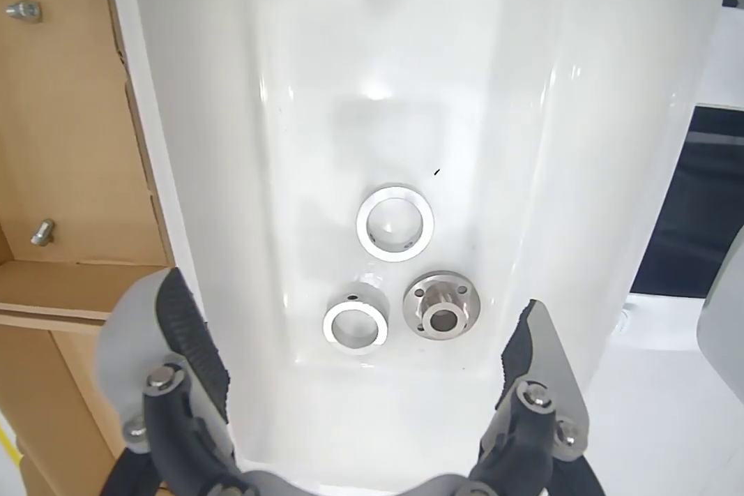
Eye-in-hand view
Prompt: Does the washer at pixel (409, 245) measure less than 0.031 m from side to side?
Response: no

